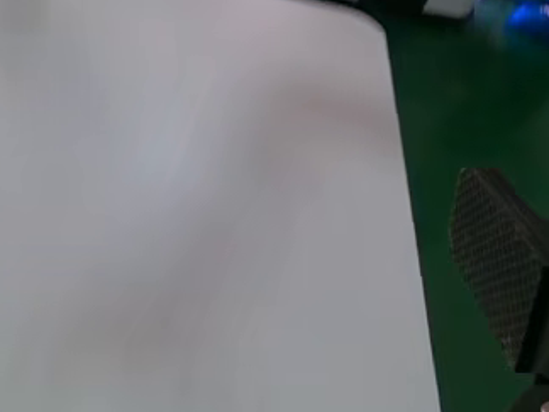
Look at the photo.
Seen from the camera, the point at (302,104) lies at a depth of 83.4cm.
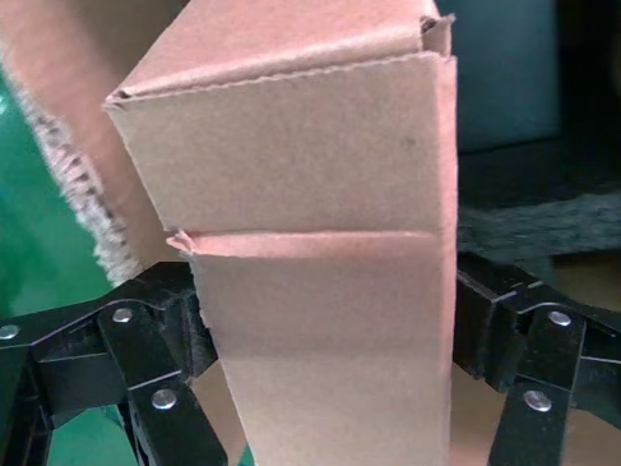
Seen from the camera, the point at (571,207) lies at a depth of 35.4cm.
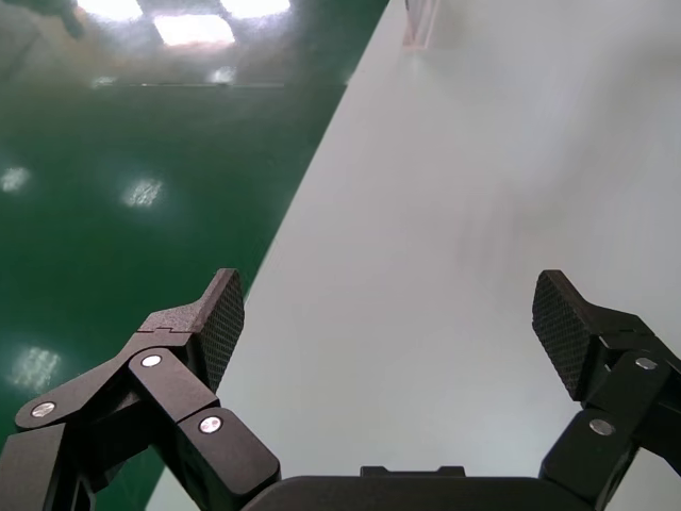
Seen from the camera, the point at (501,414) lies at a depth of 48.1cm.
